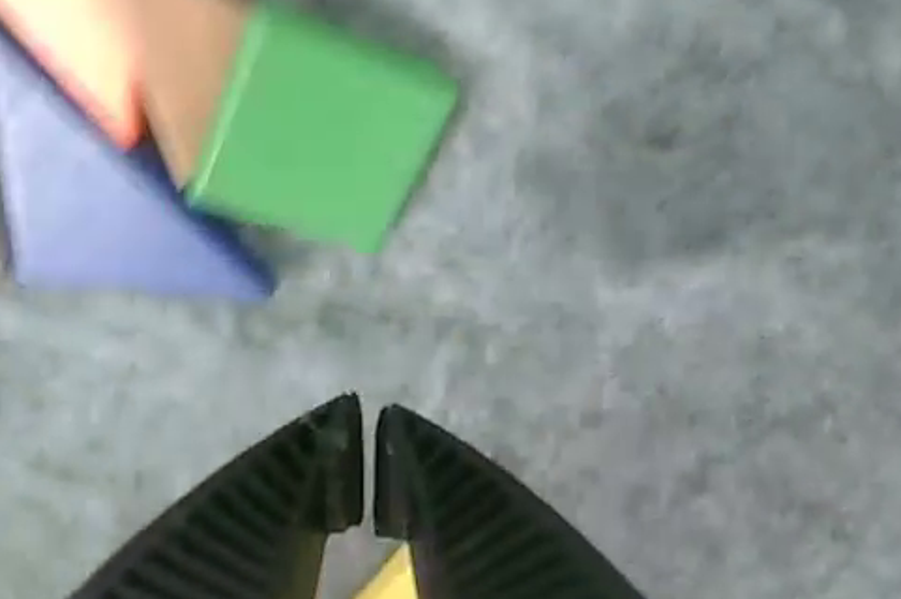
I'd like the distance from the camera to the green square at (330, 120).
Maybe 14 centimeters.
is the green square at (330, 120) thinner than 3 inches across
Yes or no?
Yes
